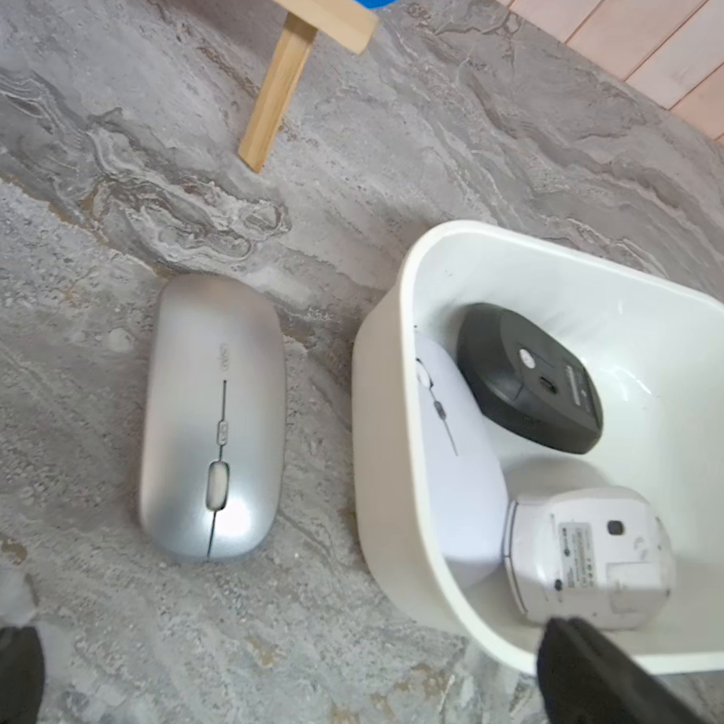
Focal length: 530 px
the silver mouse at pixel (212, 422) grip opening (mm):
54
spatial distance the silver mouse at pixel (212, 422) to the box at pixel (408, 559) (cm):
8.3
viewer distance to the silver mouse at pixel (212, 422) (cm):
19.8
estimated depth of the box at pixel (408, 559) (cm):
18.2
